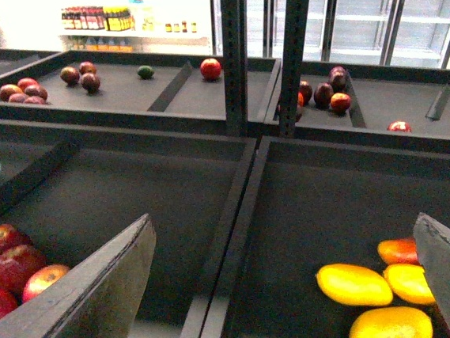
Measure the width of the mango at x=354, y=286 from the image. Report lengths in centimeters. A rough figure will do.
6 centimeters.
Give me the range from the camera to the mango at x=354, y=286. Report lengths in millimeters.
504 millimeters.
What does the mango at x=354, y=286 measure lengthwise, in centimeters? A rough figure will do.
11 centimeters.
